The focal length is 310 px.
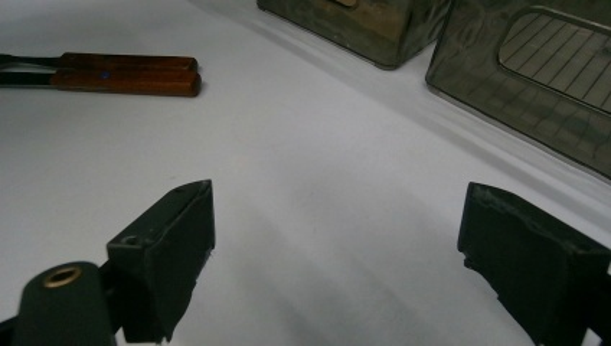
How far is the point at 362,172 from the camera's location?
6.31 inches

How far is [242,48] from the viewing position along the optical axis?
9.32 inches

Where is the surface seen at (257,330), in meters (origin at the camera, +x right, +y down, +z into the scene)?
(-0.018, 0.058, 0.116)

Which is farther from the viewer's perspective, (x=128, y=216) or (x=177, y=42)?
(x=177, y=42)

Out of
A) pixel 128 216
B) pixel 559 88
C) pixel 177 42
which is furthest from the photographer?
pixel 177 42

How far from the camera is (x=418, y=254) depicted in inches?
5.21

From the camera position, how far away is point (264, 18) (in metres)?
0.266

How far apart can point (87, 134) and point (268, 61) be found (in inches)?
4.91

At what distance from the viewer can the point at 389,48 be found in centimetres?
20.4

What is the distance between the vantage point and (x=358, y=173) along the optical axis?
0.160 metres

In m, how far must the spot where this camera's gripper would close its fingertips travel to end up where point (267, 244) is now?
0.043

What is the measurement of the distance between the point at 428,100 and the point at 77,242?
7.96 inches

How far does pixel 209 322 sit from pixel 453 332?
0.090m

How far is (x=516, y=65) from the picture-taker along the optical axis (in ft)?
0.695

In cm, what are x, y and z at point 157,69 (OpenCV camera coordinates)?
(-9.6, -6.7, 20.3)

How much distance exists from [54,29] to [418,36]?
0.962ft

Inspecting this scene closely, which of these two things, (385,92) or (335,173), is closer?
(335,173)

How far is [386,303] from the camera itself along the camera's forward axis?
120 millimetres

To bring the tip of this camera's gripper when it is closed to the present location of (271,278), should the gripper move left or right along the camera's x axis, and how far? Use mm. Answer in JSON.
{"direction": "left", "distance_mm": 23}

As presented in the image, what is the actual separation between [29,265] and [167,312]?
113mm

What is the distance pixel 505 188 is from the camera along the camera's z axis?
5.98 inches

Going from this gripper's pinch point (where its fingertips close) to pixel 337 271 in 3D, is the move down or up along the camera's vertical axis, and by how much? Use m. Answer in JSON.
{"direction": "down", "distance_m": 0.034}

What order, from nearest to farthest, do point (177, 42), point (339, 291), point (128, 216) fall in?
1. point (339, 291)
2. point (128, 216)
3. point (177, 42)

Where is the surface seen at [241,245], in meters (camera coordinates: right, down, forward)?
(-0.028, 0.032, 0.137)

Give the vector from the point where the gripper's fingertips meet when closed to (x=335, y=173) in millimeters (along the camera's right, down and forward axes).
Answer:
(6, -6, 48)

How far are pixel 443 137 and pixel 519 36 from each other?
135 mm

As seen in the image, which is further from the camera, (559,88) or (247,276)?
(559,88)
